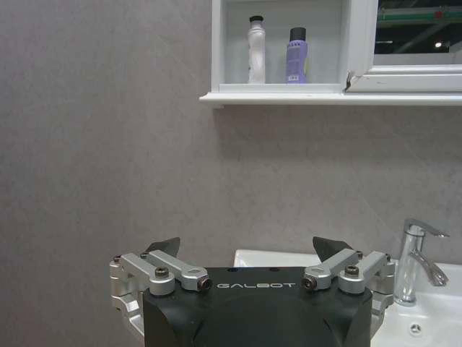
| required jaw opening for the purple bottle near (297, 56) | 1.7 inches |
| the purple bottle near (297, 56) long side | 4.6 inches |
